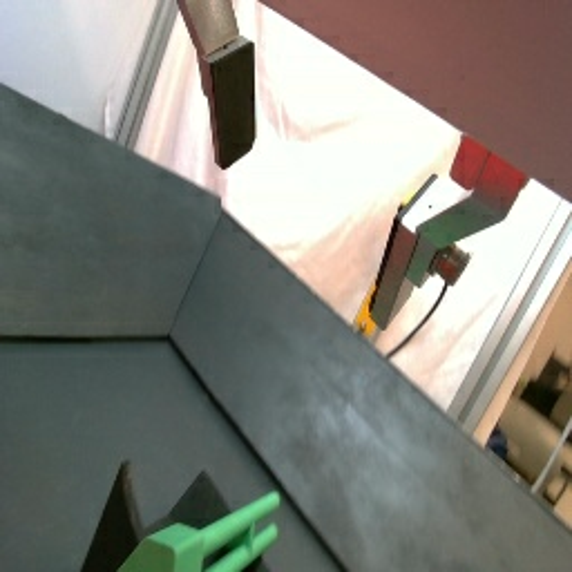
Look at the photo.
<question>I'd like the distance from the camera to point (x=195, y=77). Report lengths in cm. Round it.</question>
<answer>88 centimetres</answer>
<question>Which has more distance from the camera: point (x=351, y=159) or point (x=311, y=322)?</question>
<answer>Point (x=351, y=159)</answer>
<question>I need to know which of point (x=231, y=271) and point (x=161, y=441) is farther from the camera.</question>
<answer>Point (x=231, y=271)</answer>
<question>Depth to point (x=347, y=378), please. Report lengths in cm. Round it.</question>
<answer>49 centimetres</answer>
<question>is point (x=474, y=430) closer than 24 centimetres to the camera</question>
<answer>Nope</answer>
